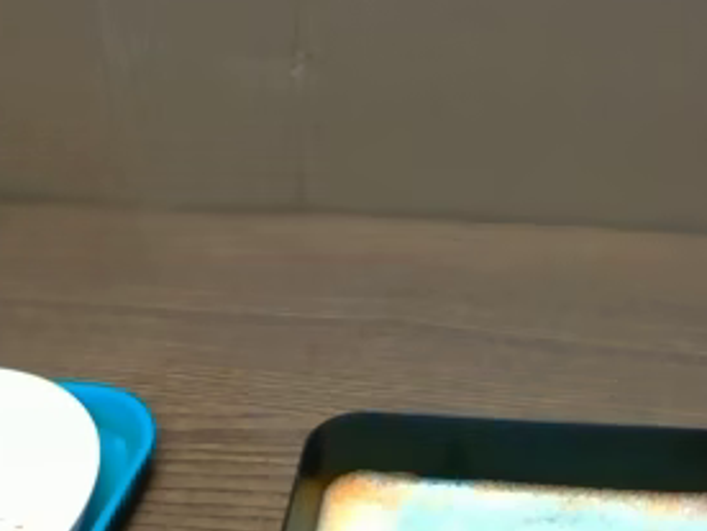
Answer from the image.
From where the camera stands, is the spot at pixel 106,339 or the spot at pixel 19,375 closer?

The spot at pixel 19,375.

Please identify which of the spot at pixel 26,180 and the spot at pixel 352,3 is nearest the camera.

The spot at pixel 352,3.

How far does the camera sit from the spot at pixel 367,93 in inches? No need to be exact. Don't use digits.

Twenty-four inches.

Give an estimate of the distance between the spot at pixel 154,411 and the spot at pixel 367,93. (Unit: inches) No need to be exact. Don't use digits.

Twelve inches.

